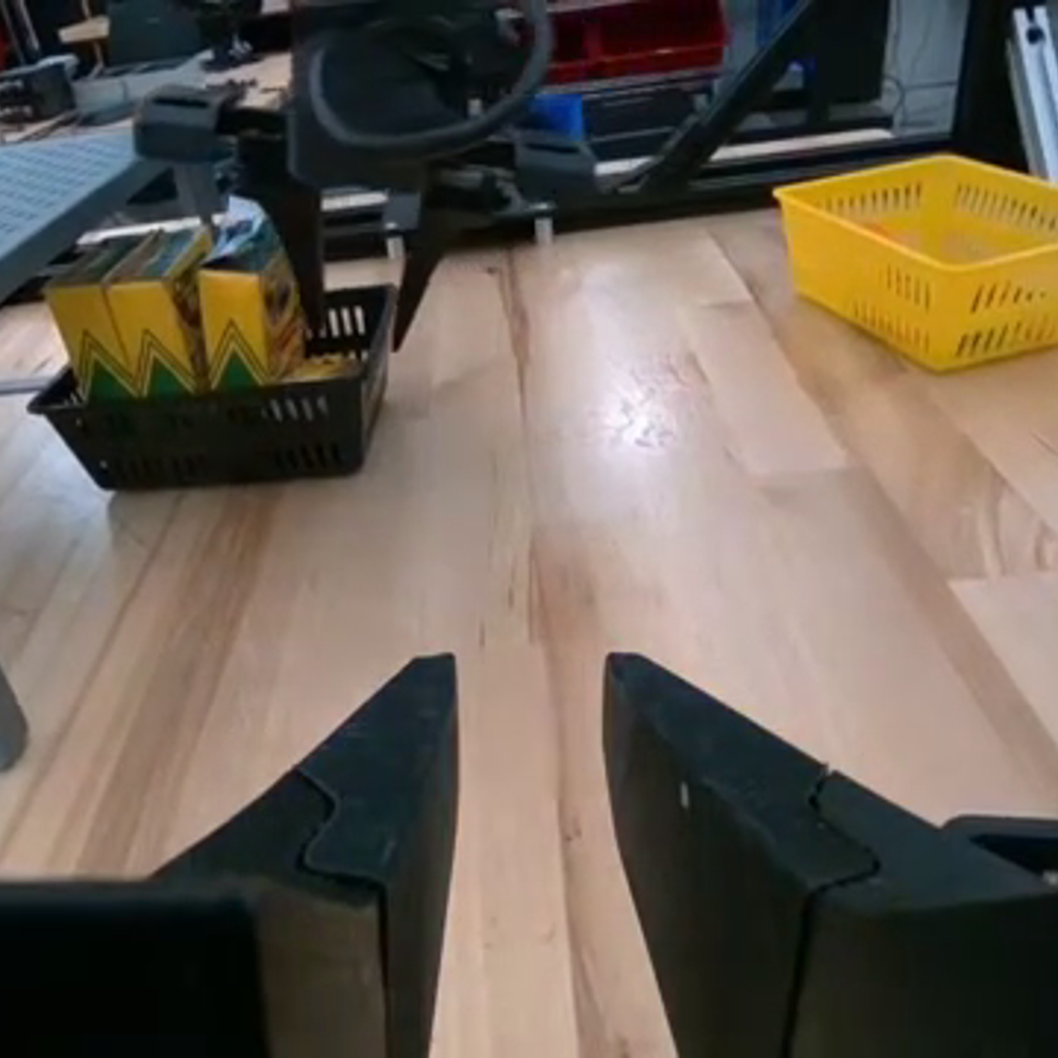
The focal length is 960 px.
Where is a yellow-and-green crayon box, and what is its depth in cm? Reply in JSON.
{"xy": [248, 283], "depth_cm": 39.3}
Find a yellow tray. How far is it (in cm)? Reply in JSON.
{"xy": [980, 277], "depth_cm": 41.3}
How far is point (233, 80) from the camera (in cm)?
198.8
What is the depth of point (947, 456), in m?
0.385
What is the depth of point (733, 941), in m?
0.071
